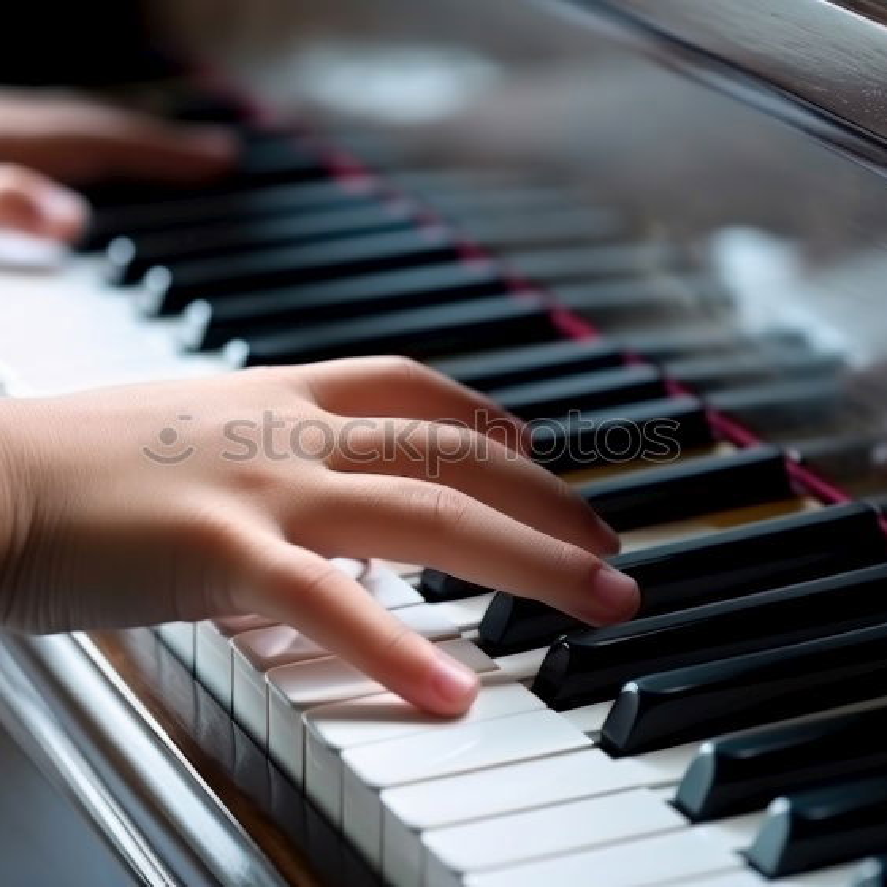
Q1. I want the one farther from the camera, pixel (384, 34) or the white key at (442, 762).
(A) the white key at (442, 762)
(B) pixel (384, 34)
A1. B

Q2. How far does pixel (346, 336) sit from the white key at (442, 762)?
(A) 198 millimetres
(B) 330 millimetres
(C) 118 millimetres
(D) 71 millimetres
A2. A

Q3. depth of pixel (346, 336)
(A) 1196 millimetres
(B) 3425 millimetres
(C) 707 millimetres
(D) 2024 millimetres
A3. C

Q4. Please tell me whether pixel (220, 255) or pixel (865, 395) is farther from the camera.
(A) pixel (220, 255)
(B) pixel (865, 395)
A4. A

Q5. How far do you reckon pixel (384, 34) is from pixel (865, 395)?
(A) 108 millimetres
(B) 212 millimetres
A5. B

